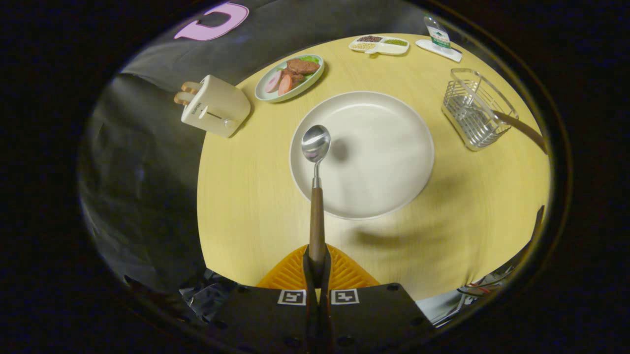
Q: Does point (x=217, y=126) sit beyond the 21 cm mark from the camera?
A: yep
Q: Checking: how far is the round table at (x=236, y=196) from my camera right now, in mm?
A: Estimated at 341 mm.
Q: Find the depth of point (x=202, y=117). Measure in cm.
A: Maybe 28.2 cm.
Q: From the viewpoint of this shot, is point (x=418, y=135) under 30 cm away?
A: yep
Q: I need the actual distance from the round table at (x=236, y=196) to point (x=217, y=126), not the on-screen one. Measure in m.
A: 0.218 m or so.
